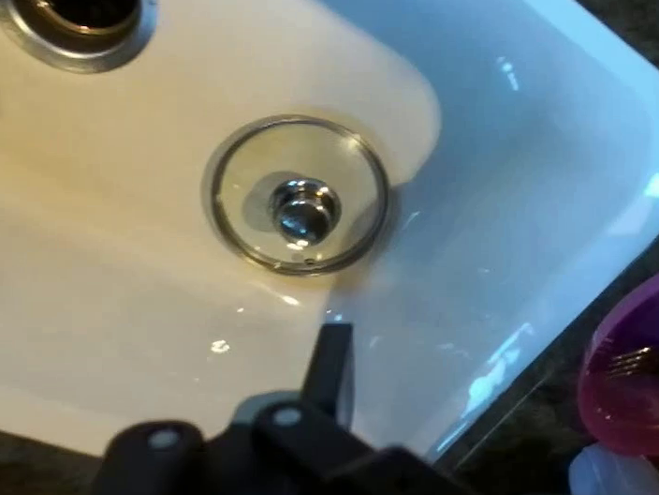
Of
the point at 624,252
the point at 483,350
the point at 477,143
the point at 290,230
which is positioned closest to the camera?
the point at 624,252

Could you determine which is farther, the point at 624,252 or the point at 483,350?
the point at 483,350

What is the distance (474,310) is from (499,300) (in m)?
0.030

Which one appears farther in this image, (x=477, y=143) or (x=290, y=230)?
(x=290, y=230)

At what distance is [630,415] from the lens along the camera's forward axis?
1.521 feet

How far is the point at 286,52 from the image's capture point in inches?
21.90

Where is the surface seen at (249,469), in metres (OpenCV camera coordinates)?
(-0.013, 0.036, 0.112)

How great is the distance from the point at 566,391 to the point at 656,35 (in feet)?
0.810

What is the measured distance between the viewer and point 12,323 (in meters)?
0.534

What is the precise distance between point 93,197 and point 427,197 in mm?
288

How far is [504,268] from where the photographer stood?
526mm

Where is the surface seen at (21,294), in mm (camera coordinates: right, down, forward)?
(-233, 37, 555)

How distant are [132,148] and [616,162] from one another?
38.7cm

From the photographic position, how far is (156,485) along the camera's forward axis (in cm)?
9.8

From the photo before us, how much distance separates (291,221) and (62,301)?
0.197m

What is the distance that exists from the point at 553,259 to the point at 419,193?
175 millimetres

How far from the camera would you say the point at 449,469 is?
50.6 centimetres

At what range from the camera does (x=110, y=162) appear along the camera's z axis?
0.604 m

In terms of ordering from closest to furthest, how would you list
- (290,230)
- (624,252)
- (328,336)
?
(328,336)
(624,252)
(290,230)

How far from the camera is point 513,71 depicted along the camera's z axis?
50.5 cm

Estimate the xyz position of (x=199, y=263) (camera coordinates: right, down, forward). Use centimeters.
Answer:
(-11.7, 1.5, 64.7)

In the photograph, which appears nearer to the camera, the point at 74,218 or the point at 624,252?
the point at 624,252

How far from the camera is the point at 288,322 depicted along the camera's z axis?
2.190 feet
